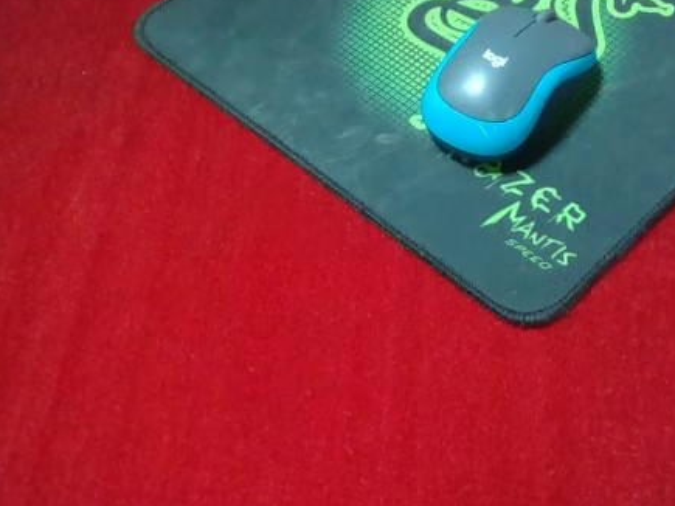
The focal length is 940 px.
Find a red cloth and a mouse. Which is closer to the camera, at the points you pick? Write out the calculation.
Red cloth: at (269, 472), depth ≈ 37.0 cm
Mouse: at (486, 97), depth ≈ 41.9 cm
Compare the depths: 37.0 < 41.9
Answer: red cloth
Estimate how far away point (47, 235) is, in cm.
43.5
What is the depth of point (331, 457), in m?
0.372
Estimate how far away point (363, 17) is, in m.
0.493
